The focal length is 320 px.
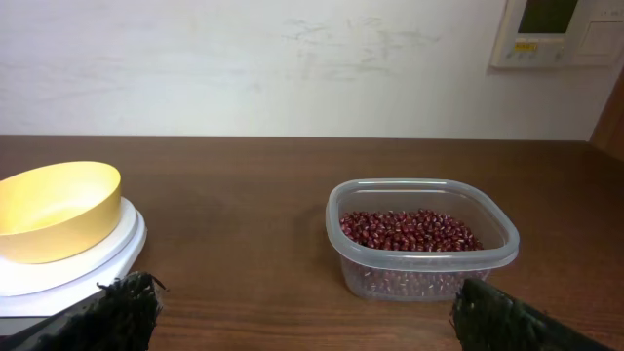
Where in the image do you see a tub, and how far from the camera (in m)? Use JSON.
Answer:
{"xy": [414, 263], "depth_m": 0.240}

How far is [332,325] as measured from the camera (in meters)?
0.271

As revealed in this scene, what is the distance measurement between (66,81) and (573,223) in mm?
830

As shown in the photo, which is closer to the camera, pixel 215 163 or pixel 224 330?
pixel 224 330

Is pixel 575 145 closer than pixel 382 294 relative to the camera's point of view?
No

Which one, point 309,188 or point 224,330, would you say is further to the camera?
point 309,188

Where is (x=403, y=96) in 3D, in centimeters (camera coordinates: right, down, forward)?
(17.5, -14.7, 59.0)

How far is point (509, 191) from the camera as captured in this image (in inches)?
18.19

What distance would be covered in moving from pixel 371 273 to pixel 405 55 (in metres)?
0.425

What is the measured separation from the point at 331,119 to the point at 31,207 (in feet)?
1.509

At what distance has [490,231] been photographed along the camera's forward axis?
29.3cm

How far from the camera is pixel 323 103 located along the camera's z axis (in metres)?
0.597

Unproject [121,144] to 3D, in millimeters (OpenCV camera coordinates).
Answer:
(-349, -56, 584)

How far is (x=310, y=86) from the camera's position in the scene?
58.0cm

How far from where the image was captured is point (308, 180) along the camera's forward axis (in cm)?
47.9

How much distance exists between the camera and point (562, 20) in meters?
0.513

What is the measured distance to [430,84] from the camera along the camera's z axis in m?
0.578

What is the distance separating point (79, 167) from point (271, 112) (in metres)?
0.338
